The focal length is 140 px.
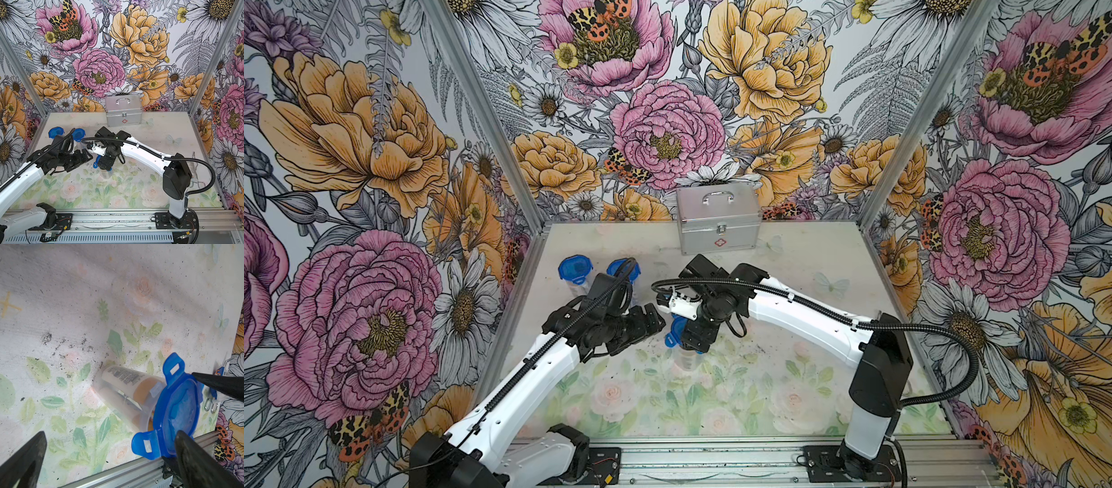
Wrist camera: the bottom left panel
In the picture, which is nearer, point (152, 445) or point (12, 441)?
point (152, 445)

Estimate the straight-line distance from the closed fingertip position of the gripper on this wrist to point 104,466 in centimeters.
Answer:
25.9

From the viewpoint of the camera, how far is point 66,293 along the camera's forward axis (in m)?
0.20

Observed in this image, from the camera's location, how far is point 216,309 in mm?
494

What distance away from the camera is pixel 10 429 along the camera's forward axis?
0.604 feet

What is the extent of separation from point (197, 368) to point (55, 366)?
1.461ft

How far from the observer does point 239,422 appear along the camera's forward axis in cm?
65.2

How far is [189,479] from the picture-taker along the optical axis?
0.284 feet

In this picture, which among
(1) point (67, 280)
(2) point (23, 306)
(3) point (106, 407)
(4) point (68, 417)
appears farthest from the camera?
(3) point (106, 407)

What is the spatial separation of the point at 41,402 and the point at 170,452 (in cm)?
18.4

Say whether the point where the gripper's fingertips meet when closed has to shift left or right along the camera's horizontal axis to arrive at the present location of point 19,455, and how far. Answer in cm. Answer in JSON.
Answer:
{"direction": "left", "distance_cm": 4.8}

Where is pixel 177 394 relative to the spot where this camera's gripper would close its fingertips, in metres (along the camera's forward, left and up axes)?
(0.049, -0.063, 0.021)

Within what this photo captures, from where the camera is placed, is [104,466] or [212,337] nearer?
[104,466]

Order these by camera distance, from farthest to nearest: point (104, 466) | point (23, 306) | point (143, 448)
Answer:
point (104, 466)
point (23, 306)
point (143, 448)

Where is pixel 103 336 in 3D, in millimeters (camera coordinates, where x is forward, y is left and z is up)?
(249, 35, 51)

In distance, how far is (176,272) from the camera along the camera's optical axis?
342 millimetres

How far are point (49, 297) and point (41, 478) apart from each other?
27.1 centimetres

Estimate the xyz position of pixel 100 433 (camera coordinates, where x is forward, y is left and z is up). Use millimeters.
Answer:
(279, 46, -128)

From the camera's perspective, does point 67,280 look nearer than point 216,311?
Yes

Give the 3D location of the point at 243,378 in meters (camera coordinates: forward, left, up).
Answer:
(0.134, -0.110, -0.011)

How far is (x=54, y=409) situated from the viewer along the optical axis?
0.709 ft

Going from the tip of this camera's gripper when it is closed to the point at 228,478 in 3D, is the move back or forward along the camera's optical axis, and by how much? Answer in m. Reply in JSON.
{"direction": "back", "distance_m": 0.033}

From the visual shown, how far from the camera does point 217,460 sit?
700mm

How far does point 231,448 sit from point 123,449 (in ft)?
2.02

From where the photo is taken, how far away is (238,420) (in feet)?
2.15

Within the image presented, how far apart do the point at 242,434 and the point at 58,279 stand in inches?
33.72

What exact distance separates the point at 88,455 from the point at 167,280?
15.72 inches
